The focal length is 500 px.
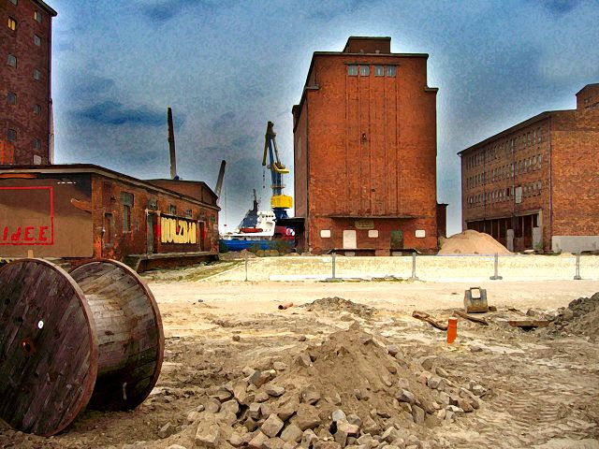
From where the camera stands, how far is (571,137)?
44.1 meters

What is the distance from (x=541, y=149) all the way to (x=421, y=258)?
23.1m

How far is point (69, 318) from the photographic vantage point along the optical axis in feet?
15.7

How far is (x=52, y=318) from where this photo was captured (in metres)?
4.88

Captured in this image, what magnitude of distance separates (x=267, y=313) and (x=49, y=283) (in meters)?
8.73

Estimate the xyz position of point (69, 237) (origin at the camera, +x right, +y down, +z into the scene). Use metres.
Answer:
(-9.86, 0.54, 21.56)

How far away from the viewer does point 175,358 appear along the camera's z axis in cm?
830

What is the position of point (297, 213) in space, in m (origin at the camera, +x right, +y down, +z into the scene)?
(-0.25, -1.13, 52.94)

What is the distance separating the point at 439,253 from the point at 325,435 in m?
37.4

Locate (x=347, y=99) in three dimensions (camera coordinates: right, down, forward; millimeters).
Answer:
(3969, -10288, 41375)

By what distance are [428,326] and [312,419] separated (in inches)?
289

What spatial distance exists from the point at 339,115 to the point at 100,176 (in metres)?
23.8

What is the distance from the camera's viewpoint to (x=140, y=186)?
26078mm

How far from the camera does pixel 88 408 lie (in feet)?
18.0

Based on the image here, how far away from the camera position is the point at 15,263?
205 inches

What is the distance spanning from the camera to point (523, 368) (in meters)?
8.02

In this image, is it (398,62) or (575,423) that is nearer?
(575,423)

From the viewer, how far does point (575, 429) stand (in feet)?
17.6

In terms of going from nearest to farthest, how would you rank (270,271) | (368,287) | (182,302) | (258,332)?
1. (258,332)
2. (182,302)
3. (368,287)
4. (270,271)

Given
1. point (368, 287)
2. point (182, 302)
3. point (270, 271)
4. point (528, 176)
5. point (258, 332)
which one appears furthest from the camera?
point (528, 176)

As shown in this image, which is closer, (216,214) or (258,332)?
(258,332)

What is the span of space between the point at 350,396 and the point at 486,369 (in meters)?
3.55

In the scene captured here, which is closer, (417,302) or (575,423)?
(575,423)
